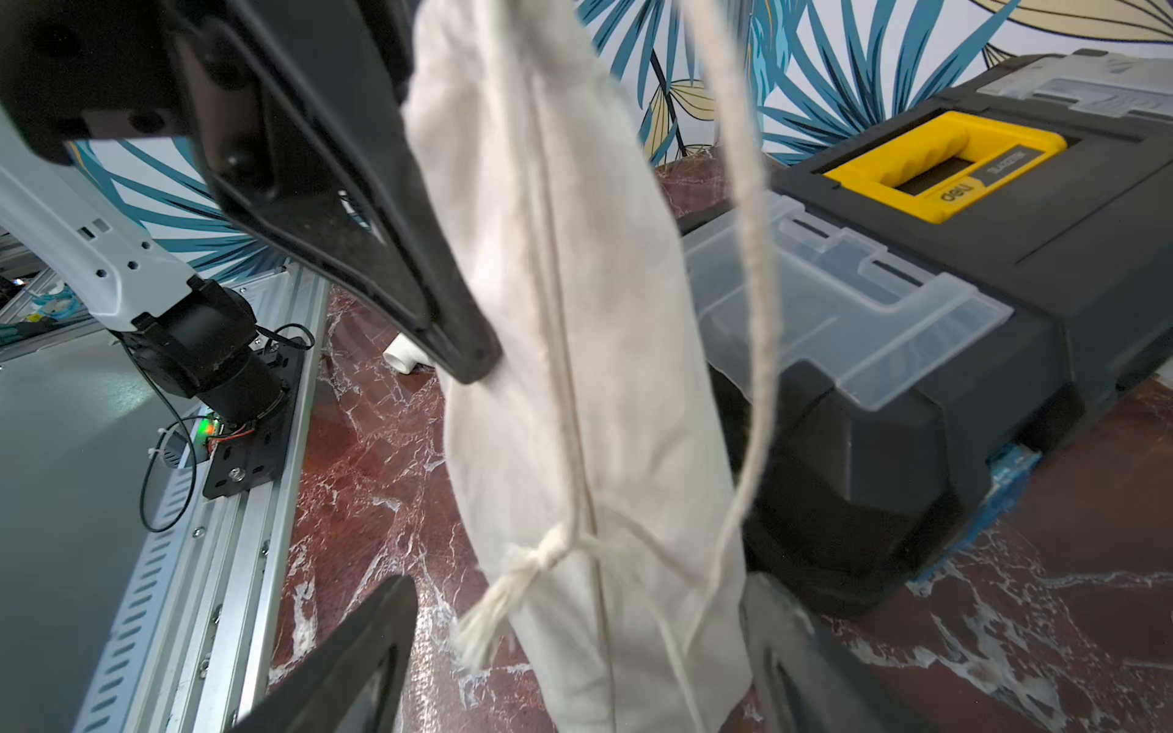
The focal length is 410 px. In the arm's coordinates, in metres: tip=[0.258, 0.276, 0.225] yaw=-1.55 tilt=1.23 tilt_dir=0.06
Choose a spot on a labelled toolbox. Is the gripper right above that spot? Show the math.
Labelled toolbox: pixel (975, 233)
Spot straight below the gripper: (619, 712)
Gap right in the image ≈ 0.191 m
Gap up in the image ≈ 0.154 m
Image right, in the arm's axes = (cos(yaw), sin(yaw)) = (cos(-1.55), sin(-1.55)) = (0.021, -1.000)
Image up, in the arm's axes = (-sin(yaw), cos(yaw)) = (1.000, 0.021)
Move = gap right × image right + gap up × image up = 0.191 × (0.021, -1.000) + 0.154 × (1.000, 0.021) = (0.158, -0.188) m
Goal = tip + move = (0.258, 0.276) + (0.158, -0.188) = (0.416, 0.088) m
Distance to move = √(0.158² + (-0.188)²) = 0.246 m
Lined up (within 0.02 m)? 0.246 ≥ 0.02, so no
